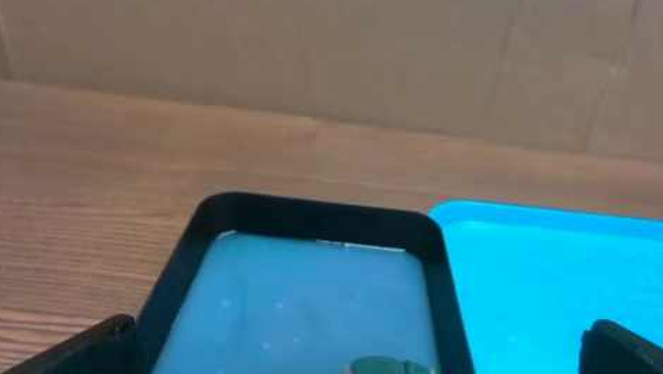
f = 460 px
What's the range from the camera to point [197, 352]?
Approx. 28.5 centimeters.

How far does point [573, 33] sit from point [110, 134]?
Approx. 56.4 centimeters.

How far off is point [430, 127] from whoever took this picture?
Approx. 62.1 centimeters.

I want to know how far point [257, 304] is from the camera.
Approx. 32.1 centimeters.

